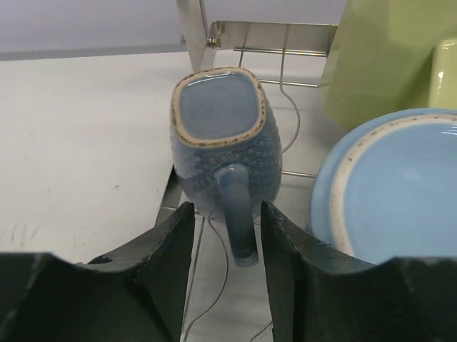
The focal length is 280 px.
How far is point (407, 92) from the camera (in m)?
0.150
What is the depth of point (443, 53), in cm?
12.9
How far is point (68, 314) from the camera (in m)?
0.039
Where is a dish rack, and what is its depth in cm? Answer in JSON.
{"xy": [243, 37], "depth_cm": 24.3}
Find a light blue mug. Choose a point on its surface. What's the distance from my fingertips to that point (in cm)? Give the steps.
Where the fingertips would meet: pixel (228, 207), depth ≈ 14.9 cm
Light blue mug: pixel (227, 158), depth ≈ 10.0 cm
Ahead = object depth − fingertip depth = 10.0 − 14.9 = -4.9 cm
Right of the fingertips ≈ -0.1 cm
Down from the fingertips ≈ -2.3 cm
Distance = √(ahead² + right² + down²) = √((-4.9)² + (-0.1)² + (-2.3)²) = 5.4 cm
